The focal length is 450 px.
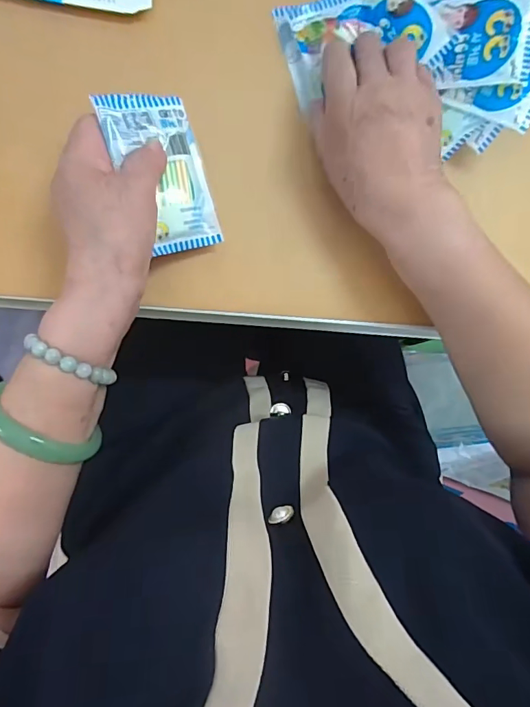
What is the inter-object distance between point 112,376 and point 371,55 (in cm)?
29.3

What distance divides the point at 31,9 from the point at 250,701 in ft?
1.470

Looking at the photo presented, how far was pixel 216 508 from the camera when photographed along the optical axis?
272 millimetres

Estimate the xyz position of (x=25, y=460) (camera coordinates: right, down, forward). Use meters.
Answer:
(-0.143, 0.064, 0.269)

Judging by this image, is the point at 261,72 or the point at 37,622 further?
the point at 261,72

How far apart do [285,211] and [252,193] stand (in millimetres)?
29

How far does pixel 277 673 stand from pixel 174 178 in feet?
0.991

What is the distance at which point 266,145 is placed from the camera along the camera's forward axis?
0.371 m

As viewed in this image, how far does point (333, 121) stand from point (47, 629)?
1.168ft

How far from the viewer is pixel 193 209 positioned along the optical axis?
1.098 ft

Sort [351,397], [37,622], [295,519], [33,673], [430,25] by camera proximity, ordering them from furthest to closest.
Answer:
[351,397], [430,25], [295,519], [37,622], [33,673]

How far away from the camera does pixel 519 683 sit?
0.557 feet

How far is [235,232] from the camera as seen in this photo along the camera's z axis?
0.369 m

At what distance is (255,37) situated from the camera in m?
0.376

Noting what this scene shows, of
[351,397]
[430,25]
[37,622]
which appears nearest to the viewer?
[37,622]

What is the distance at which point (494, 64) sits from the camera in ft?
1.156

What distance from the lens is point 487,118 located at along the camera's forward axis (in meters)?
0.367

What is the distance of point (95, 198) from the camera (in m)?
0.272

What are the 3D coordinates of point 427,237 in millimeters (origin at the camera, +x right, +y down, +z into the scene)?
(114, -81, 323)

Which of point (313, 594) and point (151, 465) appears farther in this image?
point (151, 465)

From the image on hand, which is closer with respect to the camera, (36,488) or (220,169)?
(36,488)

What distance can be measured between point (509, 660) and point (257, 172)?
0.347 m

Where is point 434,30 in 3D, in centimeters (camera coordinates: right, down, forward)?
(13.0, -24.7, 36.5)
